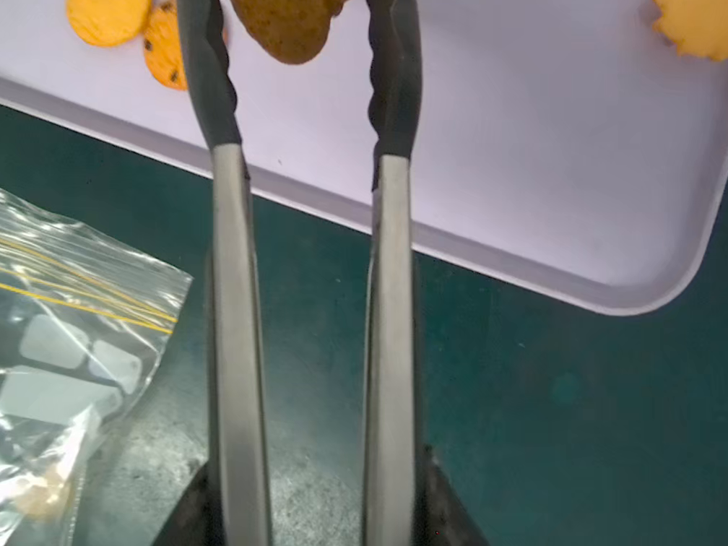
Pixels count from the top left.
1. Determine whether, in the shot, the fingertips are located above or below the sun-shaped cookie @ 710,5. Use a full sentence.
In the shot, the fingertips are below the sun-shaped cookie @ 710,5.
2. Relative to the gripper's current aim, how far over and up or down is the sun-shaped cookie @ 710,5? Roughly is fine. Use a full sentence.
To line the gripper up with the sun-shaped cookie @ 710,5, it should move 7 in right and 3 in up.
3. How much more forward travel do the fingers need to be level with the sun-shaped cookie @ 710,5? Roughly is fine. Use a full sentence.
The remaining forward travel before the fingers are even with the sun-shaped cookie @ 710,5 is 6 in.
